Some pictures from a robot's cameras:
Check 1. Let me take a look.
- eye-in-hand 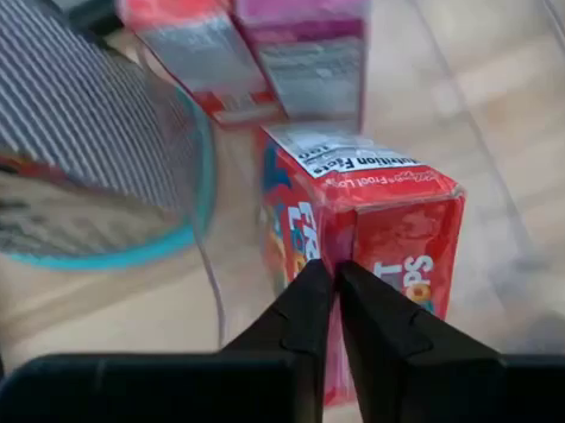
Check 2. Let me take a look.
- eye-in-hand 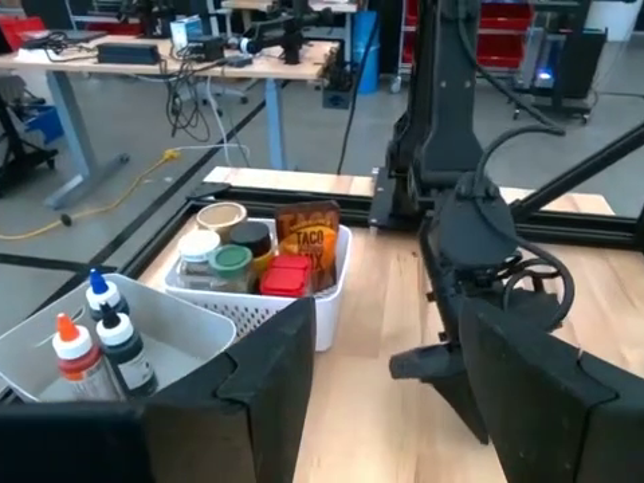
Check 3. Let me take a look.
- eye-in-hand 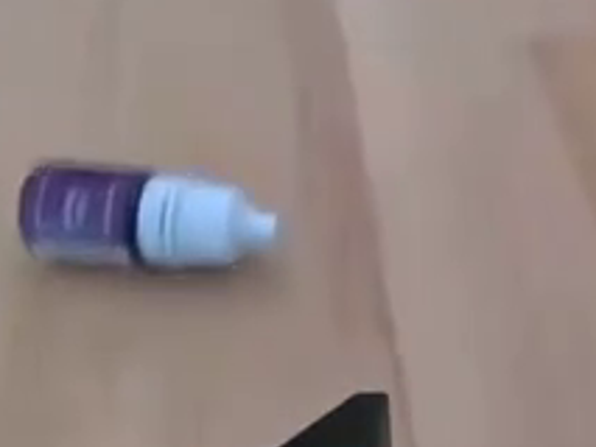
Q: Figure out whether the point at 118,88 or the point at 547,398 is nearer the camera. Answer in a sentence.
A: In the depth comparison of the point at 547,398 and the point at 118,88, the closer one is the point at 547,398.
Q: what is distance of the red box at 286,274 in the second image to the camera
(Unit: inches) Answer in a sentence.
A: The photo places the red box at 286,274 in the second image at a depth of 19 inches.
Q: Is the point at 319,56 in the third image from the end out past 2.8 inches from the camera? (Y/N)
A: Y.
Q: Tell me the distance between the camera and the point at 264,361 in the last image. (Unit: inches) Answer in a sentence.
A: The distance between the lens and the point at 264,361 in the last image is 7 inches.
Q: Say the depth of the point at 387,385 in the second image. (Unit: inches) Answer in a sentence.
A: The point at 387,385 in the second image appears at a camera distance of 18 inches.
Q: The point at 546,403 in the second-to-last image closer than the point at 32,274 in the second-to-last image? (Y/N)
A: Y.
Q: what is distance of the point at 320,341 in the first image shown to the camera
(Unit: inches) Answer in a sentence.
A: Along the camera's viewing axis, the point at 320,341 in the first image shown is 3 inches out.
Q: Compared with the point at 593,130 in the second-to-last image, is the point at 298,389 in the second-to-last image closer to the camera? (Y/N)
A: Y.
